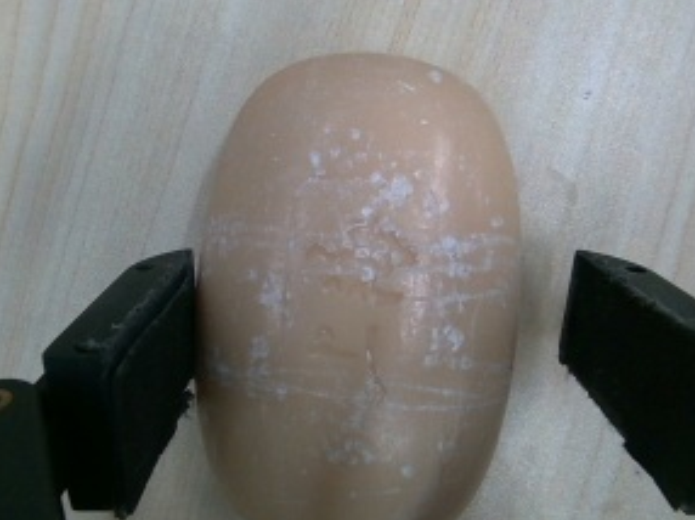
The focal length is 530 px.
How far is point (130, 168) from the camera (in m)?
0.114
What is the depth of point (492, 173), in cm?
9.3
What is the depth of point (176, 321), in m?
0.080
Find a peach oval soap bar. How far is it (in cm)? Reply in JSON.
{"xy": [363, 278], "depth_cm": 7.5}
